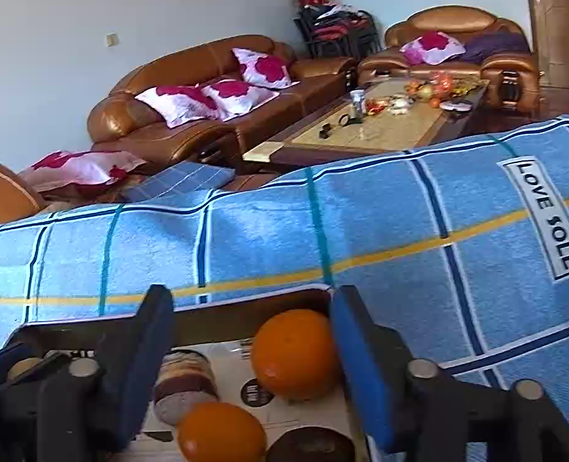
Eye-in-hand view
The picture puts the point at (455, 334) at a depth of 0.19 metres.
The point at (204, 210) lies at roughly 0.28 metres from the camera.
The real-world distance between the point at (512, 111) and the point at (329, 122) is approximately 1.77 metres.
